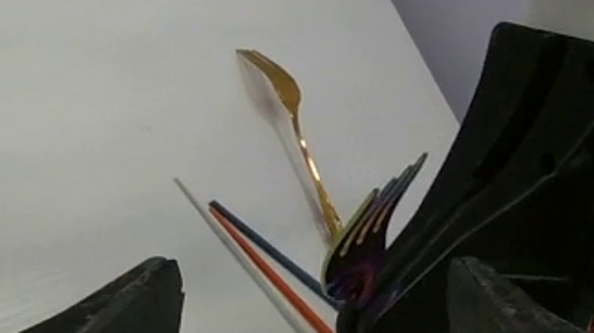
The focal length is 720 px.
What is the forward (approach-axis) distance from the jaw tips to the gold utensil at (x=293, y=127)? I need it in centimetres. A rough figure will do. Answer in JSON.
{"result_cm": 30}

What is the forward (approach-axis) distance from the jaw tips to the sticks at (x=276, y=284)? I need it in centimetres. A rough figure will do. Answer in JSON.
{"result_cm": 17}

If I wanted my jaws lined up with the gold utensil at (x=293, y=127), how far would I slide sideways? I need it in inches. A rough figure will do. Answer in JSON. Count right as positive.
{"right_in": -1}

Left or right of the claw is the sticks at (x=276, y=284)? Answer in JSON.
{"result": "left"}

